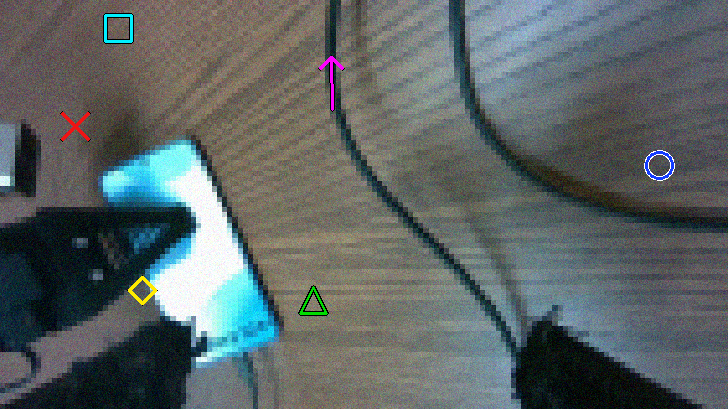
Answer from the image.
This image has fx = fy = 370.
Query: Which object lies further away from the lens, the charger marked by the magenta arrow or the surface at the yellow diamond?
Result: the surface at the yellow diamond
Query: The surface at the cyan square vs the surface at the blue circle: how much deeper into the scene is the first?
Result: 11.6 centimetres
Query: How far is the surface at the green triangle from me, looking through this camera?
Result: 25.5 centimetres
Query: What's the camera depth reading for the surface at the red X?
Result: 32.5 centimetres
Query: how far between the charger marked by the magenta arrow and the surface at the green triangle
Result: 15.9 centimetres
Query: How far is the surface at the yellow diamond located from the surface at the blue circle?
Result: 40.7 centimetres
